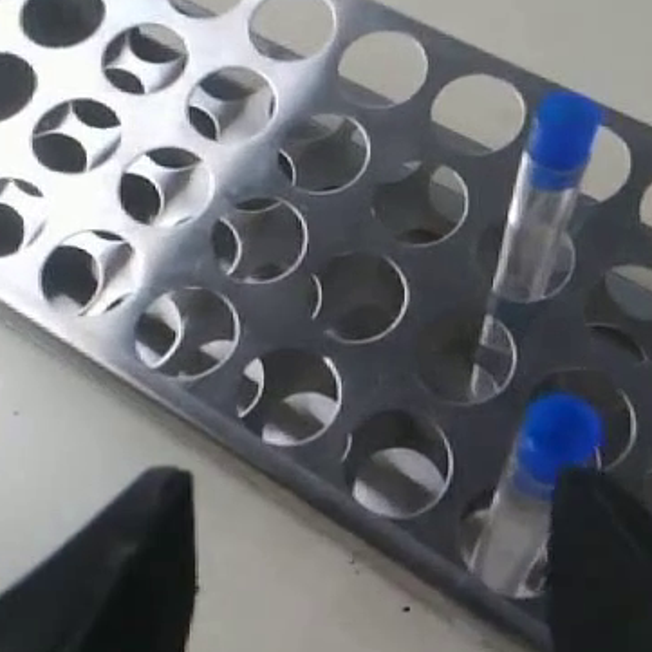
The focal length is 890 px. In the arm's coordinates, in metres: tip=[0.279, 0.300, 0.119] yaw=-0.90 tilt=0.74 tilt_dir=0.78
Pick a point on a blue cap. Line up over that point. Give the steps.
Blue cap: pixel (568, 118)
Where the gripper would land: (395, 559)
Gap right in the image ≈ 0.033 m
Gap up in the image ≈ 0.074 m
Image right, in the arm's axes = (cos(yaw), sin(yaw)) = (cos(-0.90), sin(-0.90)) = (0.622, -0.783)
Image up, in the arm's axes = (-sin(yaw), cos(yaw)) = (0.783, 0.622)
Move = gap right × image right + gap up × image up = 0.033 × (0.622, -0.783) + 0.074 × (0.783, 0.622) = (0.078, 0.020) m
New position = tip + move = (0.279, 0.300) + (0.078, 0.020) = (0.357, 0.320) m
Length of the move = √(0.078² + 0.020²) = 0.081 m
Lined up before the move (within 0.02 m)? 0.081 ≥ 0.02, so no
